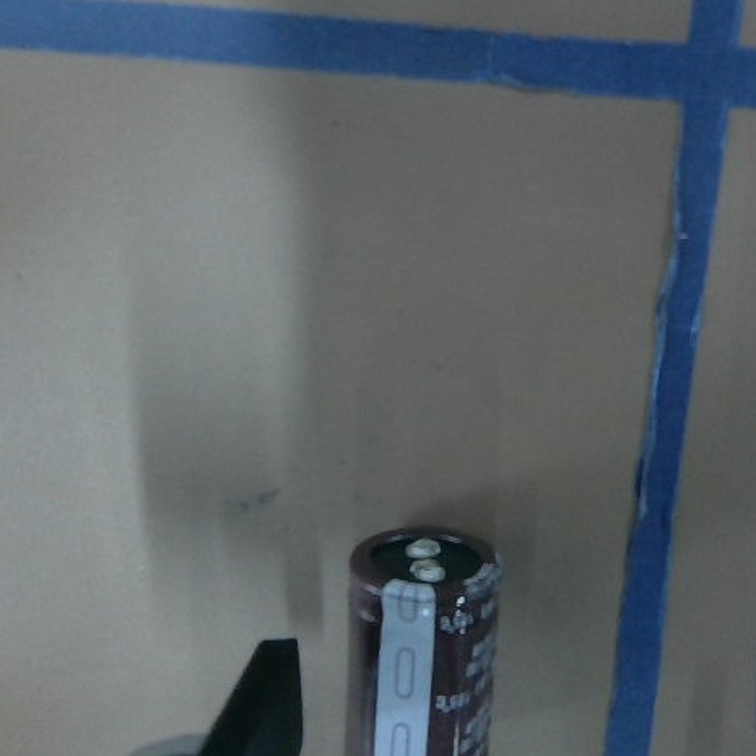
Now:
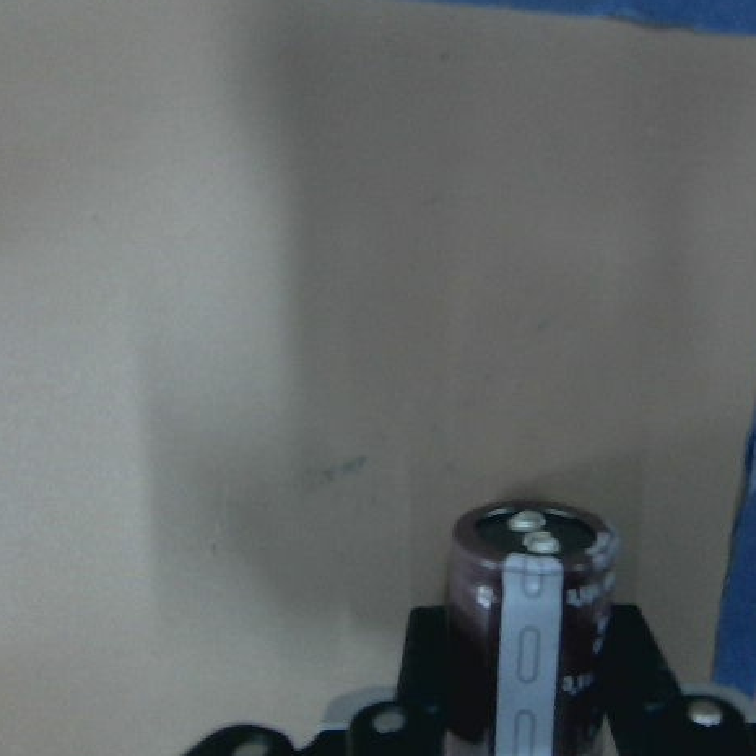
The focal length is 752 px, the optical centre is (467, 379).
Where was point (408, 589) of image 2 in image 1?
[324, 609]
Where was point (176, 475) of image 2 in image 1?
[103, 507]
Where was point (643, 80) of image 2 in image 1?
[522, 139]
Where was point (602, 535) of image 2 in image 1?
[485, 566]
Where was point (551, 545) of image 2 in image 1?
[436, 573]
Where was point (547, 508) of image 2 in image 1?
[446, 534]
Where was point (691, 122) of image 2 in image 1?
[570, 177]
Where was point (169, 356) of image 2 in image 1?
[93, 399]
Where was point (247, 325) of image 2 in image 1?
[164, 370]
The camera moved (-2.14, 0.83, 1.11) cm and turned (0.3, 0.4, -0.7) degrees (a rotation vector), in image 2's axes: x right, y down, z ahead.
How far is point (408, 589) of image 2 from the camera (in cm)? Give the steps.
Same point in image 1: (324, 609)
Lens distortion: small
With the camera's turn undone = (324, 609) rotated by (-0.3, -0.4, 0.7) degrees = (315, 612)
Shift in x = 315 - 408 = -93 px
Pixels from centre = 315 - 467 = -152 px
Depth = (focal length * move right - pixels from centre * move ahead) / shift = (752 * (-2.14) - (-152) * 1.11) / (-93) = (-1609.28 - (-168.72)) / (-93) = -1440.56 / (-93) = 15.5 cm
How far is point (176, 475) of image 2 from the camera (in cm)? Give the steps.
Same point in image 1: (103, 507)
Lens distortion: small
With the camera's turn undone = (103, 507) rotated by (-0.3, -0.4, 0.7) degrees = (95, 507)
Shift in x = 95 - 176 = -81 px
Pixels from centre = 95 - 467 = -372 px
Depth = (focal length * move right - pixels from centre * move ahead) / shift = (752 * (-2.14) - (-372) * 1.11) / (-81) = (-1609.28 - (-412.92)) / (-81) = -1196.36 / (-81) = 14.8 cm
